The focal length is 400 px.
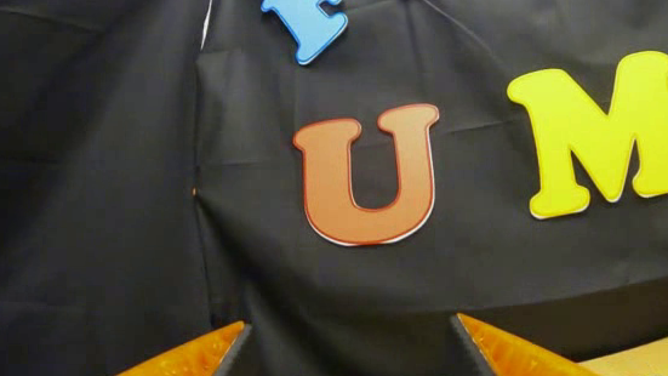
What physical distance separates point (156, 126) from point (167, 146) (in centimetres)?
5.9

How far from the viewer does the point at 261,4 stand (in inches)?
34.80

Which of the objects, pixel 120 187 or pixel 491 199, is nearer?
pixel 491 199

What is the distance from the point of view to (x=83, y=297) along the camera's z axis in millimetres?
638

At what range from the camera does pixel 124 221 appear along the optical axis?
2.379 feet

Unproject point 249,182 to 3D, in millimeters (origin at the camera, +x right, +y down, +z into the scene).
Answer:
(-175, -12, 782)

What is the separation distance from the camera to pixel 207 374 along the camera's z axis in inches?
4.12

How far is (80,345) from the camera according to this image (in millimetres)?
605

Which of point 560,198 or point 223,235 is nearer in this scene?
point 560,198

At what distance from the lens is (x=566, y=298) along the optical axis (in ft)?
1.708

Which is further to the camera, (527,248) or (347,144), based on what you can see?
(347,144)

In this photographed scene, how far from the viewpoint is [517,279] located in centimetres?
56.2

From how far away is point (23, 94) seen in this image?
61.2cm

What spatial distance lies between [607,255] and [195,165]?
84.6 cm

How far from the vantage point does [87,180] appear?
2.303 feet

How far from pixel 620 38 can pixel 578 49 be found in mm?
94

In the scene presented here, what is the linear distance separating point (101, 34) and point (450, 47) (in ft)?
2.634

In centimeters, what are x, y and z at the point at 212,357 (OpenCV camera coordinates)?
(-4.2, 6.6, 11.7)

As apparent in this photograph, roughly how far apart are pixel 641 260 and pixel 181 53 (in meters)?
1.114

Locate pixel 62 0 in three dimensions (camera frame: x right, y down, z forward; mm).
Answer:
(-674, -502, 662)
